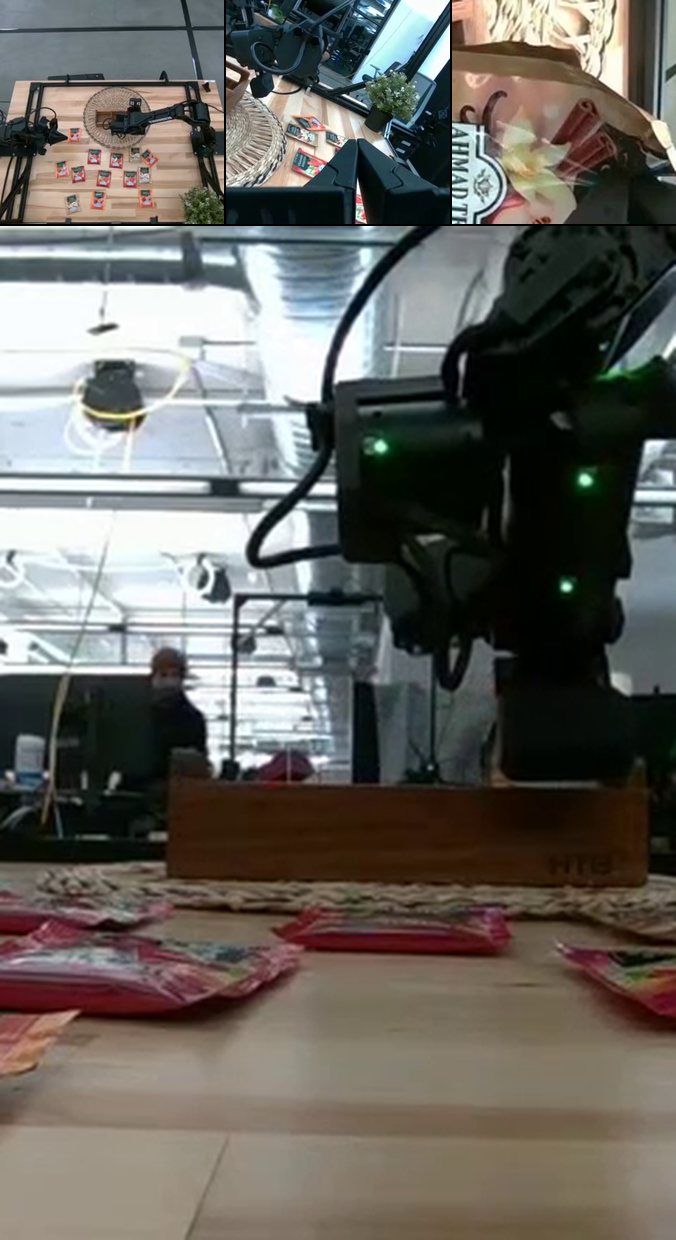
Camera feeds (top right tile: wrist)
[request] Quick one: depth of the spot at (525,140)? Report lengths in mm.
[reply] approx. 108 millimetres
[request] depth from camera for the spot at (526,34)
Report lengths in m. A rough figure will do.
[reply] approx. 0.21 metres
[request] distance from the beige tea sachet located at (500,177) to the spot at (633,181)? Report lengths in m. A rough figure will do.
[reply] approx. 0.03 metres
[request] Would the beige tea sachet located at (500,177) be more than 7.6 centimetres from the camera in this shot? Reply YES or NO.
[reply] YES
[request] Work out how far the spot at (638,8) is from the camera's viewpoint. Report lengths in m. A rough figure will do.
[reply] approx. 0.29 metres
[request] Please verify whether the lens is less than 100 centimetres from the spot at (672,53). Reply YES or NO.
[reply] NO
